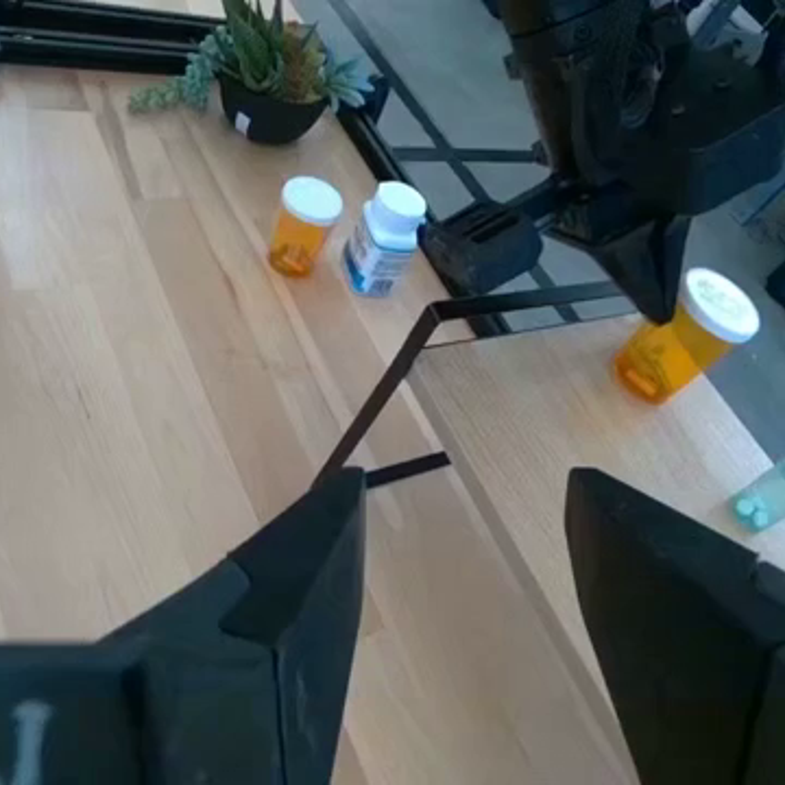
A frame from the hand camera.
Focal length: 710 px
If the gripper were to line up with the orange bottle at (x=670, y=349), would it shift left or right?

Right

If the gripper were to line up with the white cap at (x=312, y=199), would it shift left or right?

Left

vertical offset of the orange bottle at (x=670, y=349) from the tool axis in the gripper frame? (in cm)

5.6 cm down

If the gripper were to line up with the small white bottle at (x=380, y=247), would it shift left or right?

Left

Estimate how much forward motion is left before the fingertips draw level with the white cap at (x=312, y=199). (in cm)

Roughly 44.1 cm

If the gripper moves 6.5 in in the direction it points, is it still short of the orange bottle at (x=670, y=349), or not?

Yes

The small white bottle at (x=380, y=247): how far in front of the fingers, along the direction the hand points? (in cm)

Roughly 44.8 cm

